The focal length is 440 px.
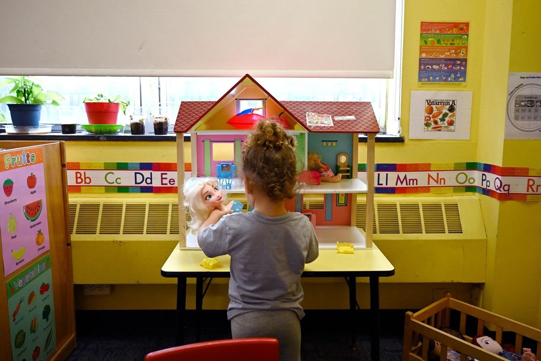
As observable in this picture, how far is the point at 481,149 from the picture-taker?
2.64 m

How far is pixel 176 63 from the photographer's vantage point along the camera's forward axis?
8.55 ft

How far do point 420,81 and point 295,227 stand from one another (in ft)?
5.34

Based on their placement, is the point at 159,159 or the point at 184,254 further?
the point at 159,159

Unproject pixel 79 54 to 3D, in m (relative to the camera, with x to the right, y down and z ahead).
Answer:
(-1.12, -0.74, 2.59)

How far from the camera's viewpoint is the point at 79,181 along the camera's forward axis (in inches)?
107

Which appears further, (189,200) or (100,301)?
(100,301)

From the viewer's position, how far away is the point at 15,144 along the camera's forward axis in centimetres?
227

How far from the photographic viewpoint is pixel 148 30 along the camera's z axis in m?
2.57

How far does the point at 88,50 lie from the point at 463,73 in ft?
7.29

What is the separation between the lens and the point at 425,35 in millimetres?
2590

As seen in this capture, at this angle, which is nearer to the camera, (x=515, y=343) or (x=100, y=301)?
(x=515, y=343)

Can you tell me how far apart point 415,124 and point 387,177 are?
36cm

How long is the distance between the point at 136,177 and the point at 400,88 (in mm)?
1686

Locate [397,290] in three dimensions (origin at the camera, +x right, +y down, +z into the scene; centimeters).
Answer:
(80, 69, 278)

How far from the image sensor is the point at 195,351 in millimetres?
1061

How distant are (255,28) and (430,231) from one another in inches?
62.8

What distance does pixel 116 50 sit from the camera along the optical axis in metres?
2.58

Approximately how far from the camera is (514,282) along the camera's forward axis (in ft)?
8.32

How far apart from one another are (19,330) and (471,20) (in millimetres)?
2857

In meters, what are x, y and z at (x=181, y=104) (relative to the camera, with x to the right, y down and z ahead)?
(-0.44, -0.38, 2.20)
